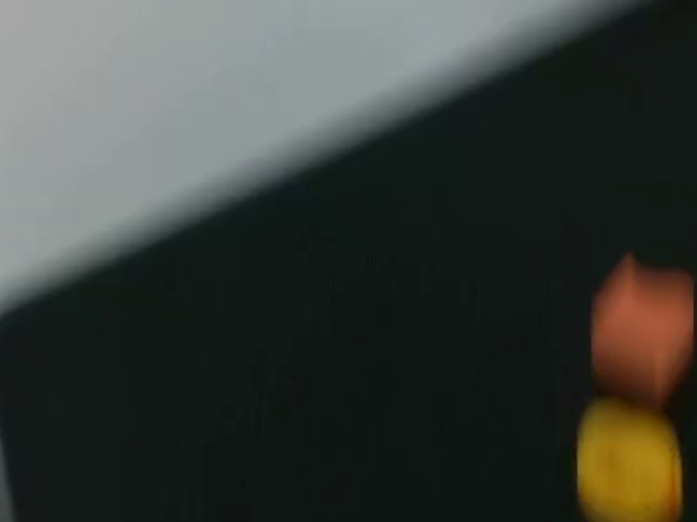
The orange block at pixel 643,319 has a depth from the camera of 22.9 inches.
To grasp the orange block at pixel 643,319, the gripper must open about 2.2 inches.
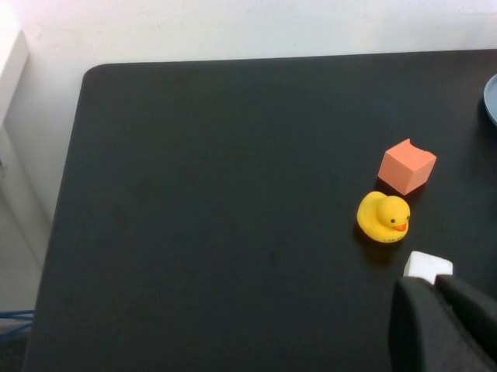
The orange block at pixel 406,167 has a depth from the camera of 20.0 inches.
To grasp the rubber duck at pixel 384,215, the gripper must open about 2.0 inches.
